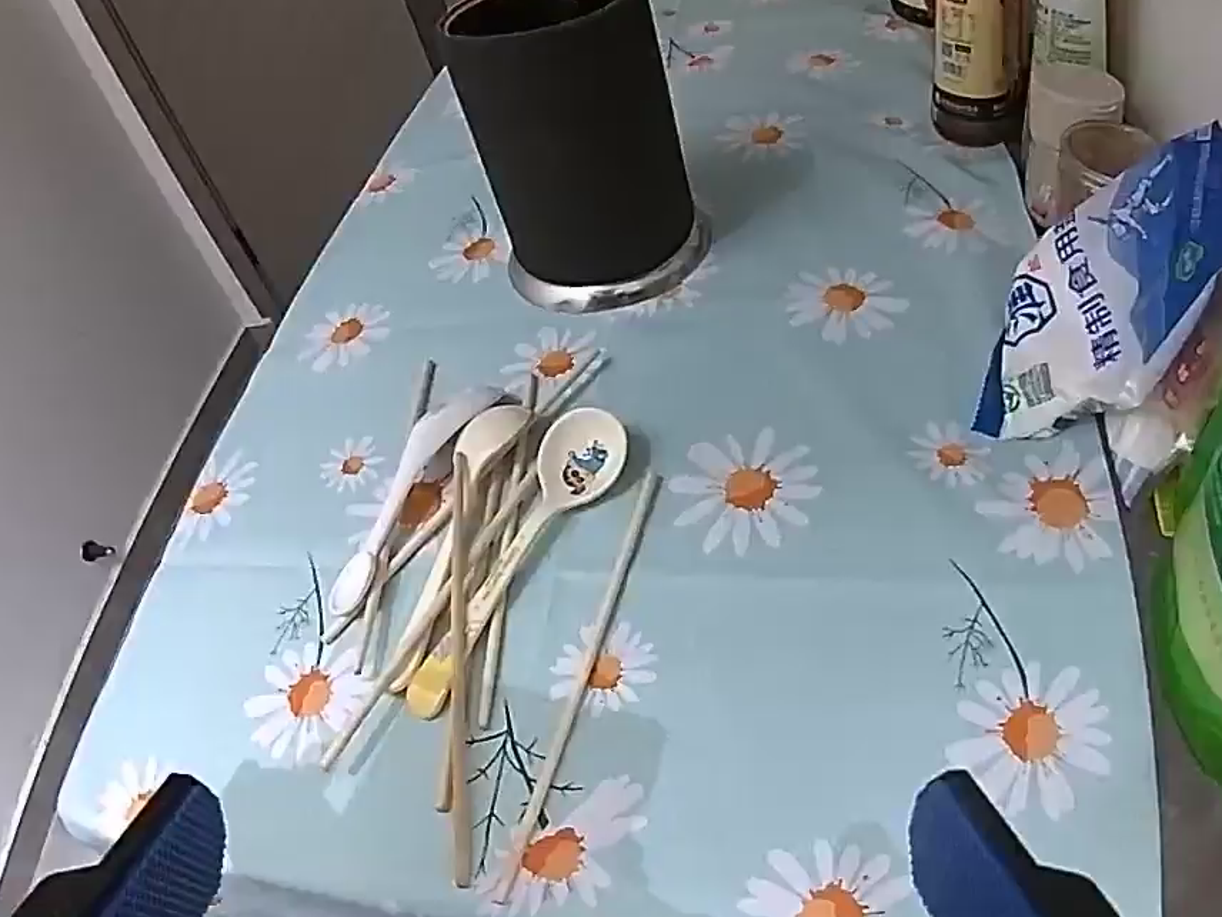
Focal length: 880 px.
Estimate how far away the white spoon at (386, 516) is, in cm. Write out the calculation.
Physical size ≈ 12.4 cm
Endpoints: (328, 603), (474, 388)
Size in pixels = √((474 − 328)² + (603 − 388)²) = 260 px
Distance from the camera = focal length × physical size / size in pixels = 880 × 12.4 / 260 = 42.0 cm
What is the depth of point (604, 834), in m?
0.298
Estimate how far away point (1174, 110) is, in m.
0.322
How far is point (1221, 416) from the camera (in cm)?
24.9
